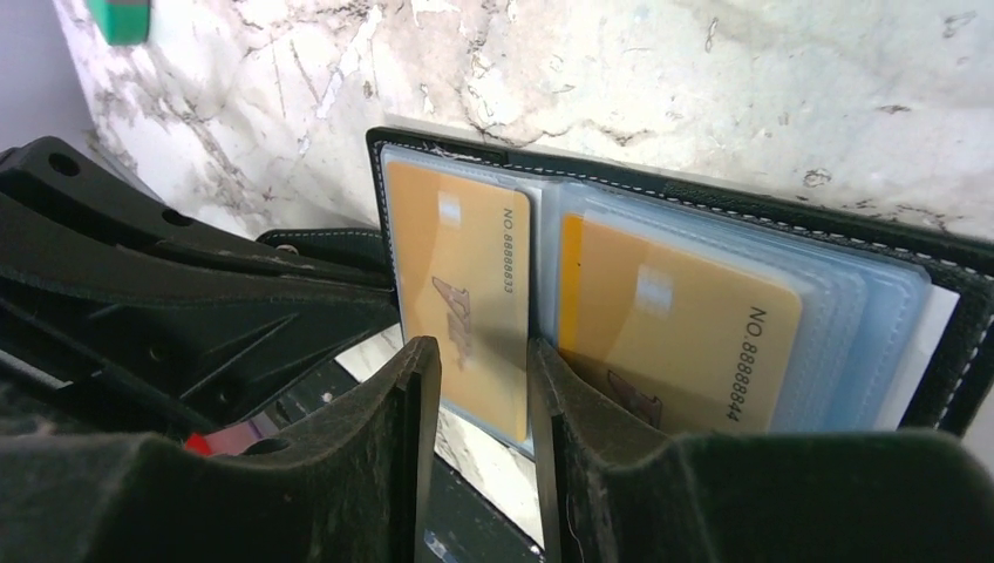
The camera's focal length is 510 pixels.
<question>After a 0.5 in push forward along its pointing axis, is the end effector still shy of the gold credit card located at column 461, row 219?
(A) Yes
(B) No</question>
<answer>A</answer>
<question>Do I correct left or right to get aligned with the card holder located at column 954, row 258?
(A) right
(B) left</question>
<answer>A</answer>
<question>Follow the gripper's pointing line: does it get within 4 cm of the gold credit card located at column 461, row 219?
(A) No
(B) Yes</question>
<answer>B</answer>
